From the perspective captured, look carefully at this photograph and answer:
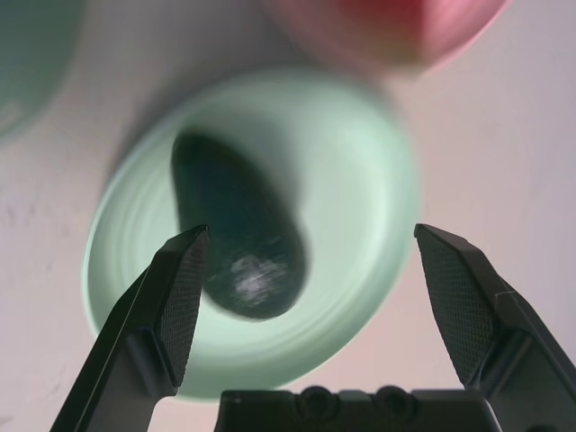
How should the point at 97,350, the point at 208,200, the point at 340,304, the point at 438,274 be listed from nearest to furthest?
the point at 97,350 → the point at 438,274 → the point at 208,200 → the point at 340,304

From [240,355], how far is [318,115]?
15.6 cm

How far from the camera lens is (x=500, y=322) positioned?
0.255 ft

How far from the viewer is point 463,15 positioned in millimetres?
199

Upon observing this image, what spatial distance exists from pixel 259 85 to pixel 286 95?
0.01 metres

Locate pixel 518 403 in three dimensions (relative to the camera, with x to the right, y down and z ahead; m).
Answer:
(0.052, 0.041, 0.077)

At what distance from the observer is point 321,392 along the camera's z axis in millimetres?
64

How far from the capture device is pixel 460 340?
0.310ft

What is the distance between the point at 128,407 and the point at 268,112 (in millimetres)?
141

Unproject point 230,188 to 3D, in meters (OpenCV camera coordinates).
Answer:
(-0.024, -0.013, 0.165)

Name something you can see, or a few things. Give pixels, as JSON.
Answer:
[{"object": "mint green plate", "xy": [360, 179]}, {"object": "dark green avocado", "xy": [238, 238]}]

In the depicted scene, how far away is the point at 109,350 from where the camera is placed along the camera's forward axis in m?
0.07

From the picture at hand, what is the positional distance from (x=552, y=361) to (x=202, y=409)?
0.24m

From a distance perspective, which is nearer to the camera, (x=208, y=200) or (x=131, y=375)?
(x=131, y=375)

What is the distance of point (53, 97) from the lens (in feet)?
0.45

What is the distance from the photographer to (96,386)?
6.4 cm

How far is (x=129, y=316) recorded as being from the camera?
0.08 metres

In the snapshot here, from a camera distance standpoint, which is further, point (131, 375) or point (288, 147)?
point (288, 147)
